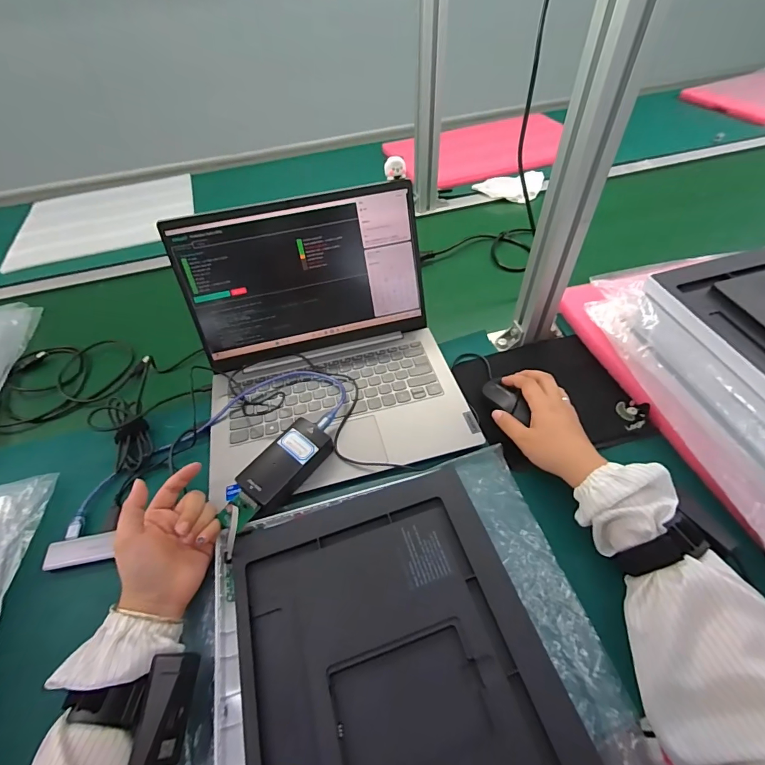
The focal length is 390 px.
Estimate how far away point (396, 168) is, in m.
0.508
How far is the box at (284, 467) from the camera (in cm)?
45.1
